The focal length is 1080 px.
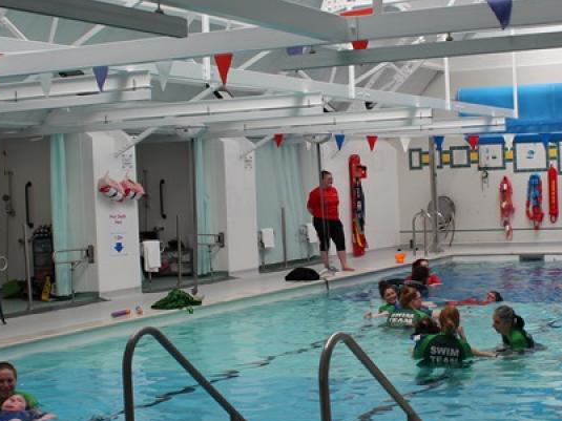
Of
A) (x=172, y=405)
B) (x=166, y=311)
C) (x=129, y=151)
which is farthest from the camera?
(x=129, y=151)

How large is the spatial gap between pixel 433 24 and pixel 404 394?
3.35 metres

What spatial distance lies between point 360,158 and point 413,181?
77.5 inches

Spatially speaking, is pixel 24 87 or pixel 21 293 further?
pixel 21 293

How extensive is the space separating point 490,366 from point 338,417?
86.9 inches

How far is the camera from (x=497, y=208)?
79.2 ft

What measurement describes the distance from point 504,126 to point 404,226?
685 cm

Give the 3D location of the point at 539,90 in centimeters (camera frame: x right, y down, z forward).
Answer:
(455, -211, 1879)

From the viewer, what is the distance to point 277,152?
67.8 feet

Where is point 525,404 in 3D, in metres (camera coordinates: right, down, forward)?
(1.89, 1.50, 8.28)

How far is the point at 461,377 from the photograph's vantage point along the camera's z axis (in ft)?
30.7

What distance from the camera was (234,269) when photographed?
737 inches

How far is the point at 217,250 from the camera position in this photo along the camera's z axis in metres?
18.7

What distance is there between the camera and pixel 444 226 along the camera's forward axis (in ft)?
79.6

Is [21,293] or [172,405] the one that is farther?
[21,293]

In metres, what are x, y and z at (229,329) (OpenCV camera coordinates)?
(-0.61, 1.41, 12.90)

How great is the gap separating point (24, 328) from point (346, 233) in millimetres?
11501

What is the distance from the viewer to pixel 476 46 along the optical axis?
780cm

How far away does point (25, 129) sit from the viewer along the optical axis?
15.9 metres

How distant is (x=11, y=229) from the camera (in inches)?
698

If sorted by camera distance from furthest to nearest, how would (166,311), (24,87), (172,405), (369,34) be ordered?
(166,311) > (24,87) > (172,405) > (369,34)

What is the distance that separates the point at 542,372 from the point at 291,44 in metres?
4.01

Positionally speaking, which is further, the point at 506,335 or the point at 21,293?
the point at 21,293
